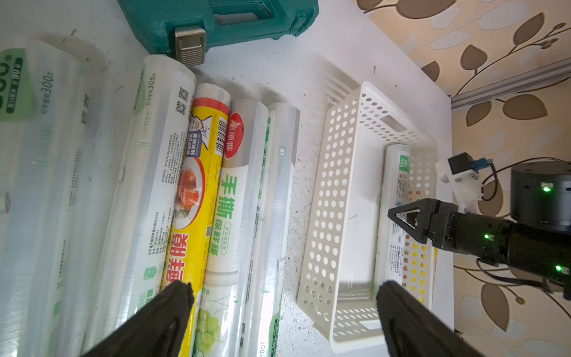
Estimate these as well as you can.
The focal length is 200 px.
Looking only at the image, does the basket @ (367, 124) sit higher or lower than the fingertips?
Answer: The basket @ (367, 124) is higher in the image.
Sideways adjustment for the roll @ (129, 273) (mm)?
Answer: 127mm left, more or less.
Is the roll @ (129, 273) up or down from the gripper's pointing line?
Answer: It's down.
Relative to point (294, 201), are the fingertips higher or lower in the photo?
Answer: In the photo, the fingertips appear lower than point (294, 201).
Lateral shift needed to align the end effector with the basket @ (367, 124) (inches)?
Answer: That's 6.2in right.
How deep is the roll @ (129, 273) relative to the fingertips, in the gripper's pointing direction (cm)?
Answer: I'd say 5.0cm.
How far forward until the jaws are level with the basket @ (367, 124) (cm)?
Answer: Close to 31.9cm.
